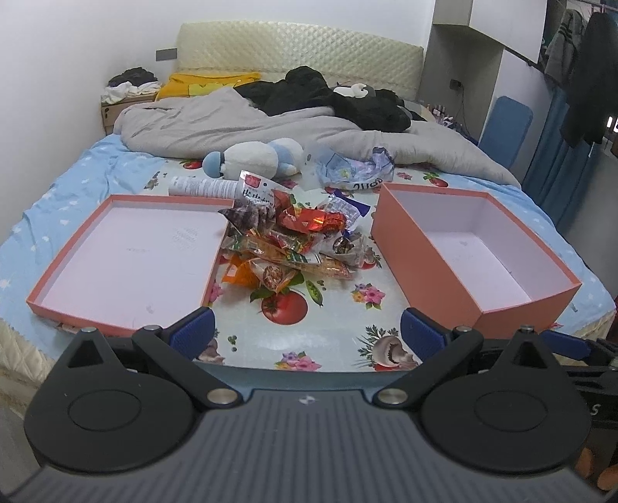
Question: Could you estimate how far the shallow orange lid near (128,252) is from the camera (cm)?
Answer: ~45.7cm

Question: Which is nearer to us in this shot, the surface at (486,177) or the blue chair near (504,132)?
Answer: the surface at (486,177)

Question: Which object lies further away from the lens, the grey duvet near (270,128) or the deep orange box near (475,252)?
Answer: the grey duvet

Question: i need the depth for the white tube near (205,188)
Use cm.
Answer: ~58.0cm

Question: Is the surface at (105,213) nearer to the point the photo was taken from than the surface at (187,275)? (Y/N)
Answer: N

